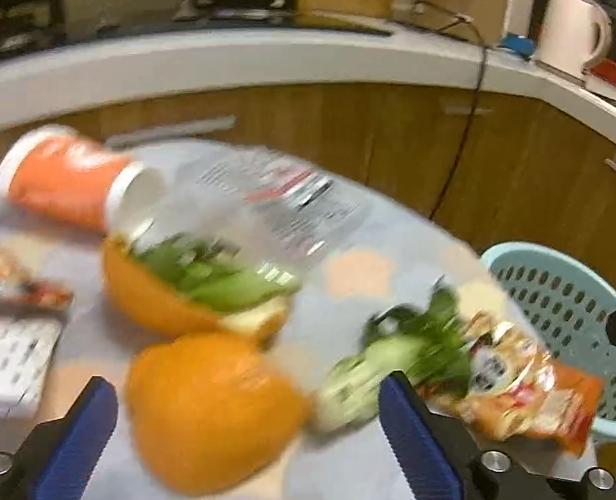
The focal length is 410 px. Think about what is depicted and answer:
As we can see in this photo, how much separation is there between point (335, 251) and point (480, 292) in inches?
4.46

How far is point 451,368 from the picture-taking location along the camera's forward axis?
7.34 inches

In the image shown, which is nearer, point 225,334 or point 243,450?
point 243,450

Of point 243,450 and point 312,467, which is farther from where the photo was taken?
point 312,467

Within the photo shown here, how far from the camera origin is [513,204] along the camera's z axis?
0.862 metres

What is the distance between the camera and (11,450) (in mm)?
136

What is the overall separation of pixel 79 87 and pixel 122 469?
1.072 ft

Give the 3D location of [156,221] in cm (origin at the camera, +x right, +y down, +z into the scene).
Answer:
(-11.0, -2.1, 28.2)

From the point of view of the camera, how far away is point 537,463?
178mm

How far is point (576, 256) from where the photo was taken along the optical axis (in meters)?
0.737

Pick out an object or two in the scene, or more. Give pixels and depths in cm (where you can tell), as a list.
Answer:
- orange peel [213,419]: 13.9 cm
- clear printed wrapper [282,202]
- tipped orange paper cup [65,182]: 23.3 cm
- orange snack bag [520,393]: 19.9 cm
- leafy stalk [395,360]: 18.5 cm

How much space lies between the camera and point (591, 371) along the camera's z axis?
1.390 feet

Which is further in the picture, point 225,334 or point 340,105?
point 340,105

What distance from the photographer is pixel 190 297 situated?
20.5 centimetres

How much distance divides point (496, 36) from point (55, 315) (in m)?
1.096

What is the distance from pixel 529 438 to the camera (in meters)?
0.190

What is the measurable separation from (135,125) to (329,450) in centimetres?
35.3

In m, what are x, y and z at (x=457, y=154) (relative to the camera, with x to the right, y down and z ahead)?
(0.249, -0.158, 0.625)
